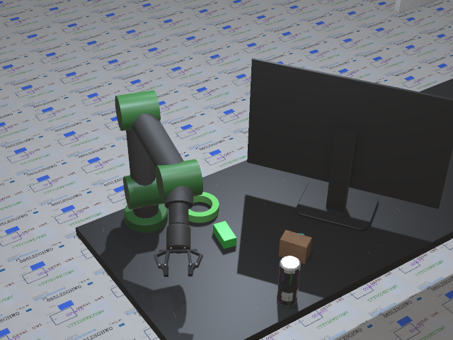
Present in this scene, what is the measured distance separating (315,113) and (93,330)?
1255 millimetres

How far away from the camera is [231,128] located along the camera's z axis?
405.2 cm

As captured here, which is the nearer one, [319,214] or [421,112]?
[421,112]

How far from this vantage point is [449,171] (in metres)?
2.610

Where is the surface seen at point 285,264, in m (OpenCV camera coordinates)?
(0.147, 0.235, 2.062)

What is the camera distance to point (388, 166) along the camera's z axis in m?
2.304

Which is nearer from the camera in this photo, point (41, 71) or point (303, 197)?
point (303, 197)

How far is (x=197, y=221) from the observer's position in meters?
2.382

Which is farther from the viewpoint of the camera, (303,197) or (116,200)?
(116,200)

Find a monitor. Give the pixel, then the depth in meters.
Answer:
(348, 140), 2.272 meters

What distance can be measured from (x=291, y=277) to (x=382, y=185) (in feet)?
1.505

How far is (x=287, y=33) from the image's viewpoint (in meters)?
4.850

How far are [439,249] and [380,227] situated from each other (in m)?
1.097

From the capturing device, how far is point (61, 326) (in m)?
3.013

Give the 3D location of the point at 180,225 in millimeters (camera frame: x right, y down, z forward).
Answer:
(-116, 139, 2071)

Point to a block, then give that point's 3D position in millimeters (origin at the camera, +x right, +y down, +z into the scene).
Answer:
(224, 234), at (-5, 180, 2301)

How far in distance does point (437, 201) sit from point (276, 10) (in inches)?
117.36

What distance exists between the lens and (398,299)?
3.157 m

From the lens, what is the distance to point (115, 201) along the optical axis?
3587 millimetres
